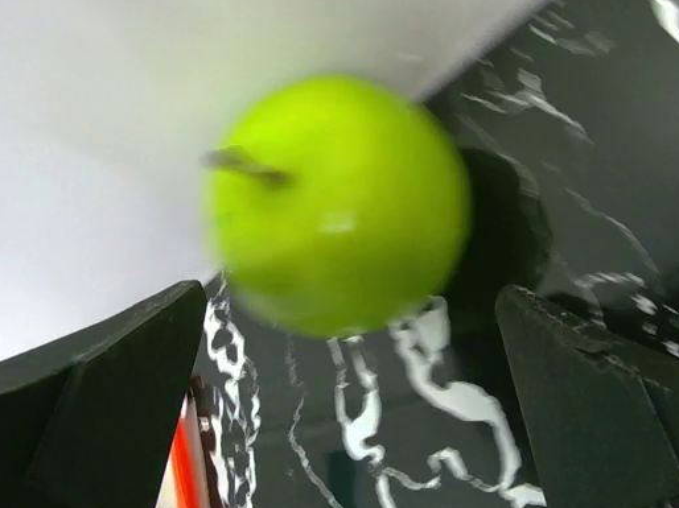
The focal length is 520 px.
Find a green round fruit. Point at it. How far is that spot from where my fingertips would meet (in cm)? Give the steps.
Where the fingertips would meet: at (352, 300), depth ≈ 14.9 cm
Green round fruit: at (340, 205), depth ≈ 13.0 cm
Ahead = object depth - fingertip depth = 13.0 - 14.9 = -1.9 cm
Right of the fingertips ≈ -0.3 cm
Down from the fingertips ≈ -2.6 cm
Distance = √(ahead² + right² + down²) = √((-1.9)² + (-0.3)² + (-2.6)²) = 3.2 cm
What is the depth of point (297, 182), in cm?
13.5
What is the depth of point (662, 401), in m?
0.074
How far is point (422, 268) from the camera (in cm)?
14.1
